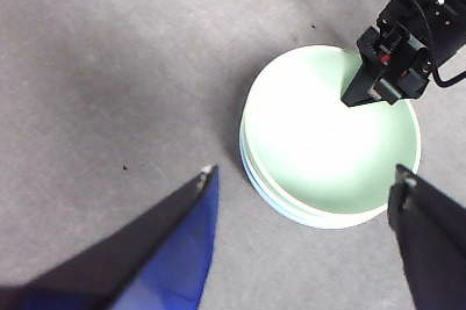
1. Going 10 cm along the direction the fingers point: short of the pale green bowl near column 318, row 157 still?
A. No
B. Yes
B.
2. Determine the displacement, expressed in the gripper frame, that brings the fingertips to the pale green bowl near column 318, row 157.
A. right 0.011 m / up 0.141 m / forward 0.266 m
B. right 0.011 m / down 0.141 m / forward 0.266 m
B.
